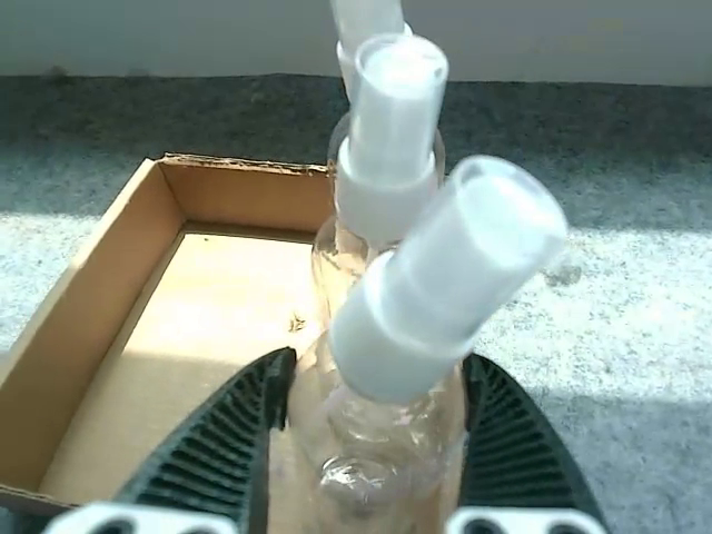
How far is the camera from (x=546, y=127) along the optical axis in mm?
324

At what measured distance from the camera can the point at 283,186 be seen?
249mm

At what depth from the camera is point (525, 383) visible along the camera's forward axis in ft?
0.69

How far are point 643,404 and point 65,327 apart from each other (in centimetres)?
23.0

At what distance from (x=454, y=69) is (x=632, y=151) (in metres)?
0.13

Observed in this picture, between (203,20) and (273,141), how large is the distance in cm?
10.5

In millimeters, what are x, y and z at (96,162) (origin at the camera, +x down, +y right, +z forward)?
(-64, -167, 309)

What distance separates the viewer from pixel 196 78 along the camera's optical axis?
370 millimetres

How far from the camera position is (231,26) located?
345 millimetres

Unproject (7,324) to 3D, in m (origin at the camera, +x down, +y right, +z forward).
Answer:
(0.026, -0.167, 0.232)

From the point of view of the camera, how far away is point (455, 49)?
346 mm

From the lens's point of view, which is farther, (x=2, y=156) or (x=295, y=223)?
(x=2, y=156)

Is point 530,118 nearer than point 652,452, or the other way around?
point 652,452

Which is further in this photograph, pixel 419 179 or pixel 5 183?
pixel 5 183

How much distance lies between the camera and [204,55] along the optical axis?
0.36 metres

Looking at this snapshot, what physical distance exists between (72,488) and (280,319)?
10.0 cm

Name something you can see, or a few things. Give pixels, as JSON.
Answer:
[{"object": "tilted capped bottle", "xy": [385, 455]}]

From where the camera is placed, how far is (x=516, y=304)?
0.23 metres
